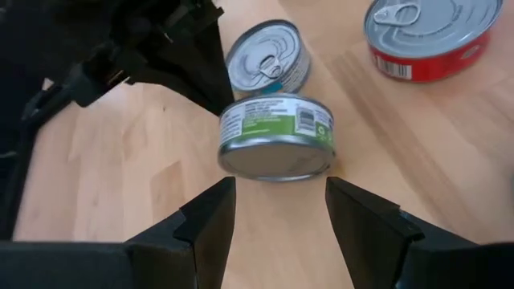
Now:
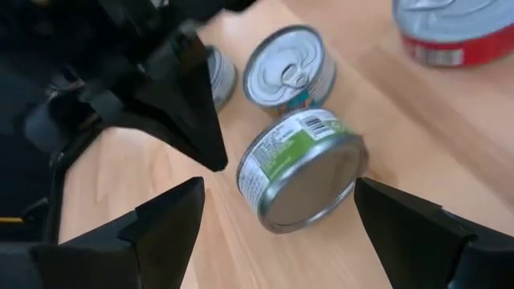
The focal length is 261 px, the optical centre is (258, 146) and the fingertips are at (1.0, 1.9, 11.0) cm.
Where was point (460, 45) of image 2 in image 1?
[411, 62]
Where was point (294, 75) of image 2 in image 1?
[271, 65]
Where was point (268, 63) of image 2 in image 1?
[251, 51]
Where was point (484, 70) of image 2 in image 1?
[429, 86]
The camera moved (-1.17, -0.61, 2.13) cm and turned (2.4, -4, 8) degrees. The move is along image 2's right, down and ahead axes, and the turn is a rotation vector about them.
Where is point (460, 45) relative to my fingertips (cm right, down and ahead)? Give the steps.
Same point in image 1: (411, 62)
Lens distortion: small
Without the rotation = (411, 62) rotated by (-2.4, 4, -8) degrees = (421, 48)
Disparity in x = 421 − 460 = -39 px
Pixels from centre = 421 − 258 = 163 px
Depth = (focal length × move right − pixels from centre × move ahead) / disparity = (261 × (-1.17) − 163 × 2.13) / (-39) = (-305.37 − 347.19) / (-39) = -652.56 / (-39) = 16.7 cm
Right of the camera ≈ 13.1 cm
Down from the camera ≈ -6.6 cm
Offset = (right, down, depth) − fingertips = (13.1, -6.6, 16.7) − (1.0, 1.9, 11.0) = (12.1, -8.5, 5.7) cm
Between the fingers? no
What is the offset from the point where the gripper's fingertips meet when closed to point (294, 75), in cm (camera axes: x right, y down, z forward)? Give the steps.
Same point in image 1: (271, 65)
Lens distortion: small
Without the rotation = (271, 65) rotated by (-2.4, 4, -8) degrees = (278, 74)
Disparity in x = 278 − 294 = -16 px
Pixels from centre = 278 − 258 = 20 px
Depth = (focal length × move right − pixels from centre × move ahead) / disparity = (261 × (-1.17) − 20 × 2.13) / (-16) = (-305.37 − 42.6) / (-16) = -347.97 / (-16) = 21.7 cm
Right of the camera = (x − centre x) × depth / focal length = (294 − 258) × 21.7 / 261 = 3.0 cm
Down from the camera = (y − centre y) × depth / focal length = (75 − 146) × 21.7 / 261 = -5.9 cm
Offset = (right, down, depth) − fingertips = (3.0, -5.9, 21.7) − (1.0, 1.9, 11.0) = (2.0, -7.8, 10.7) cm
Between the fingers? no
